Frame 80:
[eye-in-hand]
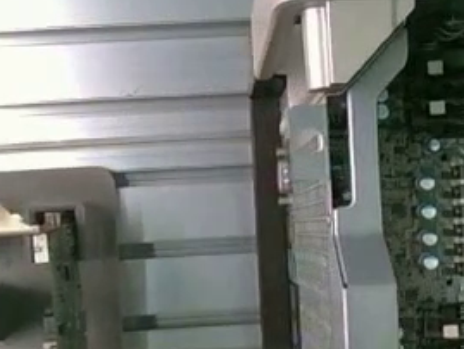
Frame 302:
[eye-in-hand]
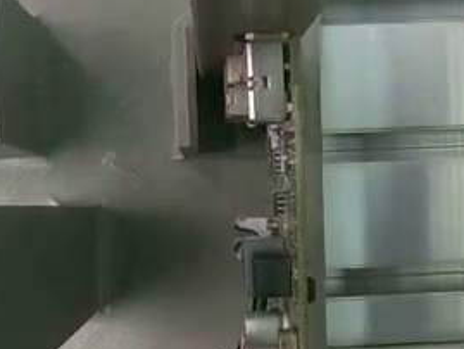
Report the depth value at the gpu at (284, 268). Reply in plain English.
It's 11.9 centimetres away.

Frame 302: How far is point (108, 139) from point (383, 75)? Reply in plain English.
Looks like 8.2 centimetres.

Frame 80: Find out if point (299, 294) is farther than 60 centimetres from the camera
No

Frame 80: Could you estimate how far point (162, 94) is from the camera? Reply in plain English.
About 38.0 centimetres.

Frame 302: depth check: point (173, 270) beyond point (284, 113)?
Yes

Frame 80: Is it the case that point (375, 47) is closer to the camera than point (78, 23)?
Yes

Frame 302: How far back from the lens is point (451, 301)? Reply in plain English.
Looks like 20.0 centimetres.

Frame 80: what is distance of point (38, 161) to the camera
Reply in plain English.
Depth: 37.7 centimetres.

